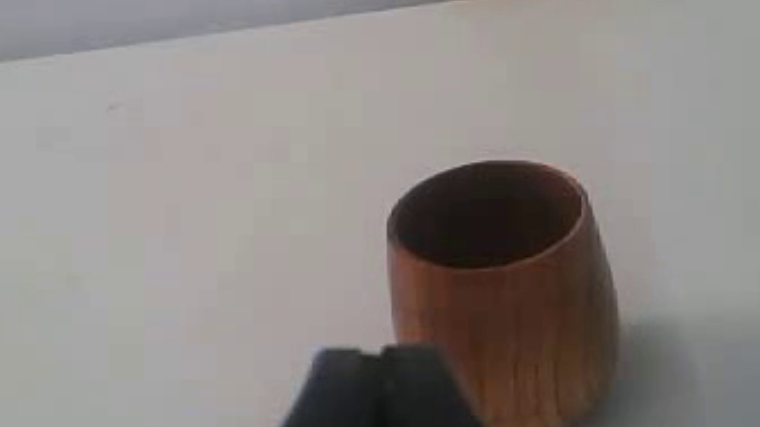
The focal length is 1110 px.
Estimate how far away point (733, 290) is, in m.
0.41
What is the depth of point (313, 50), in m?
0.69
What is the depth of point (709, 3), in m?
0.64
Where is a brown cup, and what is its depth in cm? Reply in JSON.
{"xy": [501, 276], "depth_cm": 31.9}
